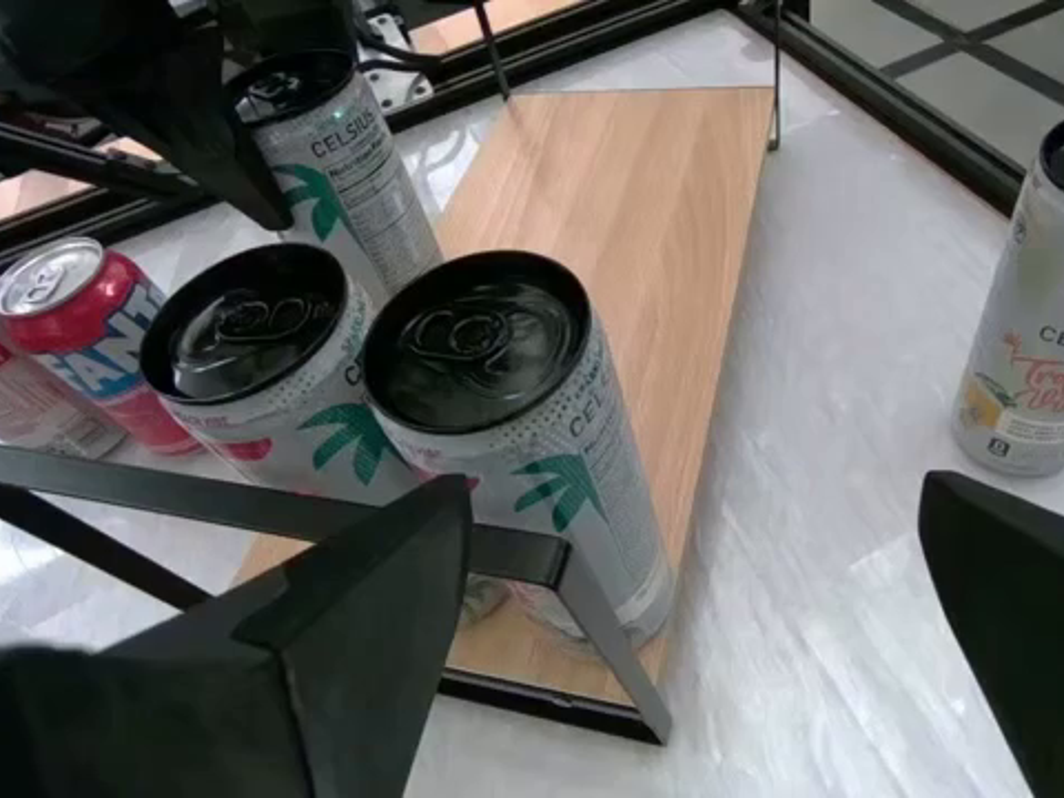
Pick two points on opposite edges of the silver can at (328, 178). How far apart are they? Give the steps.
Real size ≈ 4.3 cm
Edges: (284, 197), (395, 151)
Size in pixels = √((395 − 284)² + (197 − 151)²) = 120 px
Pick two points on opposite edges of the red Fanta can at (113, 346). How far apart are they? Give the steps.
Real size ≈ 6.2 cm
Edges: (80, 389), (156, 291)
Size in pixels = √((156 − 80)² + (389 − 291)²) = 124 px
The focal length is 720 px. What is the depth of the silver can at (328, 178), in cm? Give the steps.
Depth = focal length × real size / size in pixels = 720 × 4.3 / 120 = 25.8 cm
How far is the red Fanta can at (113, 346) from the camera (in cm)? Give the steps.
Depth = focal length × real size / size in pixels = 720 × 6.2 / 124 = 36.0 cm
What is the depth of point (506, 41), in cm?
66.4
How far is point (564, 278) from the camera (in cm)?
16.9
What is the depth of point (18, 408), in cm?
38.4
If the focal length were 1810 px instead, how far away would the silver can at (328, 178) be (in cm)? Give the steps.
Depth = focal length × real size / size in pixels = 1810 × 4.3 / 120 = 64.9 cm
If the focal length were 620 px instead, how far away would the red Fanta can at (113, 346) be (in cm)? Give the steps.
Depth = focal length × real size / size in pixels = 620 × 6.2 / 124 = 31.0 cm
